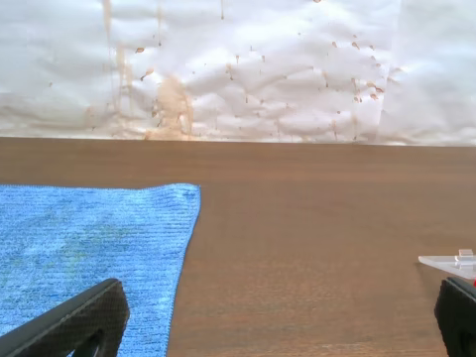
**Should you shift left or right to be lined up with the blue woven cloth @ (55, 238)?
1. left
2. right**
1.

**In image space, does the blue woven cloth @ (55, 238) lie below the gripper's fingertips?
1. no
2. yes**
1.

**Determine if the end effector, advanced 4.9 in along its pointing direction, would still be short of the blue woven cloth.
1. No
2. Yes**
2.

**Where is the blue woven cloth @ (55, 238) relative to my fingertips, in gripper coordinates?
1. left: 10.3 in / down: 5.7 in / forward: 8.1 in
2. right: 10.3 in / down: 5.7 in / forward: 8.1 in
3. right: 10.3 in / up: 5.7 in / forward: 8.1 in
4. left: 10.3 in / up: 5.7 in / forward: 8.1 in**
1.

